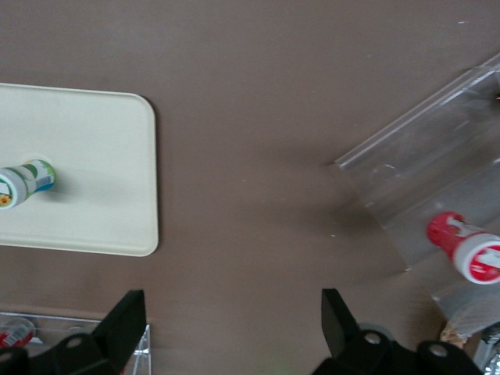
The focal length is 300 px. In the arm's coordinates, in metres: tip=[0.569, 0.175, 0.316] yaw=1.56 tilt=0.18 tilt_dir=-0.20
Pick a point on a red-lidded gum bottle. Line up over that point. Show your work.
Red-lidded gum bottle: pixel (467, 248)
Where the gripper would land: (254, 159)
Offset right in the picture ≈ 0.231 m
Offset up in the picture ≈ -0.065 m
Picture right, in the arm's axes = (cos(yaw), sin(yaw)) = (cos(1.56), sin(1.56)) = (0.011, 1.000)
Picture up, in the arm's axes = (-sin(yaw), cos(yaw)) = (-1.000, 0.011)
Move = offset right · picture right + offset up · picture up = 0.231 · (0.011, 1.000) + (-0.065) · (-1.000, 0.011) = (0.068, 0.230) m
New position = tip + move = (0.569, 0.175) + (0.068, 0.230) = (0.637, 0.405) m
Length of the move = √(0.068² + 0.230²) = 0.240 m
Lined up before the move (within 0.02 m)? 0.240 ≥ 0.02, so no
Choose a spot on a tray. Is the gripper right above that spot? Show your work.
Tray: pixel (102, 141)
Where the gripper would land: (254, 159)
Offset right in the picture ≈ -0.232 m
Offset up in the picture ≈ 0.032 m
Picture right, in the arm's axes = (cos(yaw), sin(yaw)) = (cos(1.56), sin(1.56)) = (0.011, 1.000)
Picture up, in the arm's axes = (-sin(yaw), cos(yaw)) = (-1.000, 0.011)
Move = offset right · picture right + offset up · picture up = -0.232 · (0.011, 1.000) + 0.032 · (-1.000, 0.011) = (-0.035, -0.232) m
New position = tip + move = (0.569, 0.175) + (-0.035, -0.232) = (0.534, -0.057) m
Length of the move = √((-0.035)² + (-0.232)²) = 0.235 m
Lined up (within 0.02 m)? 0.235 ≥ 0.02, so no
